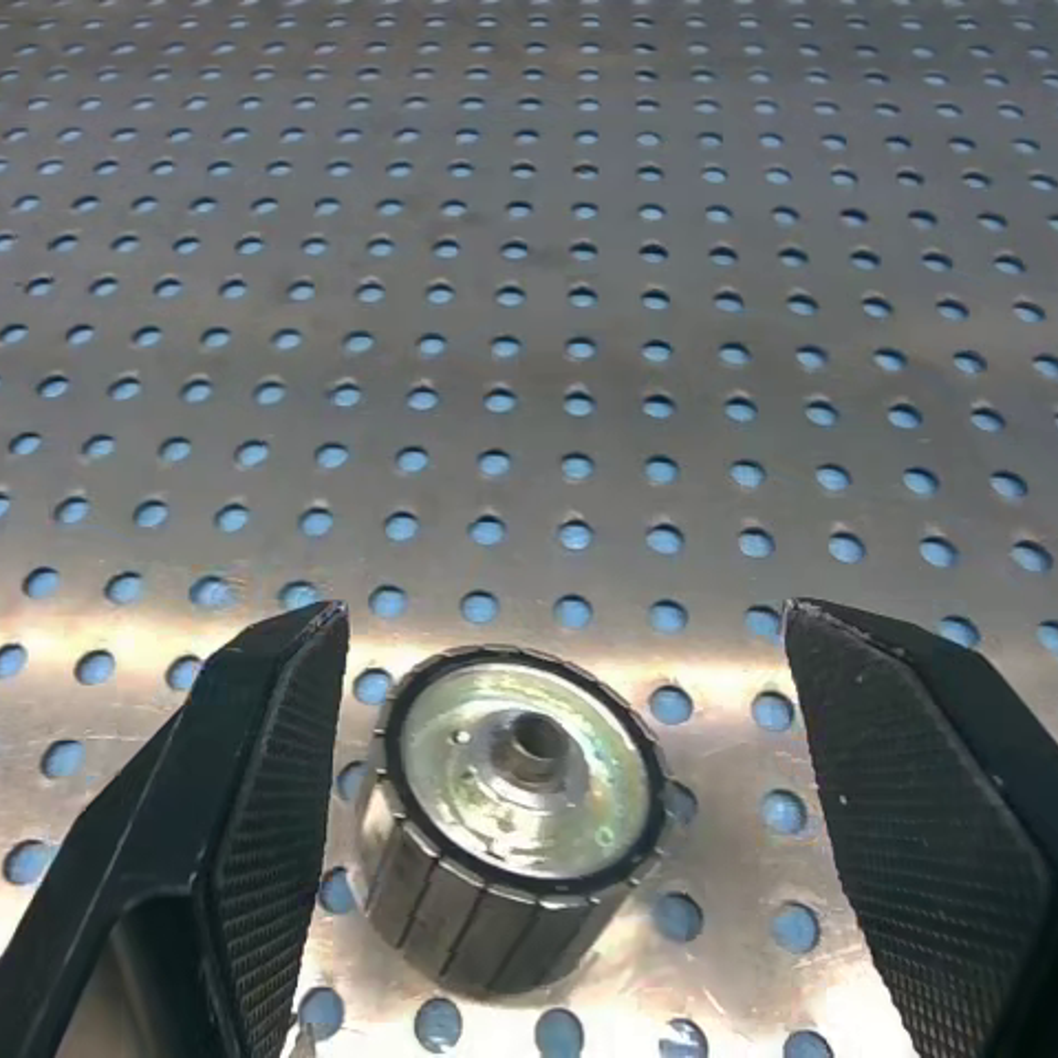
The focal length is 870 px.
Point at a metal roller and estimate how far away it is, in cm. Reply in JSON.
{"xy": [510, 805], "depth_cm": 10.5}
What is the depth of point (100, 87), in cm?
26.0
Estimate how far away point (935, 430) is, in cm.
17.5
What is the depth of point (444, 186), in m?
0.225
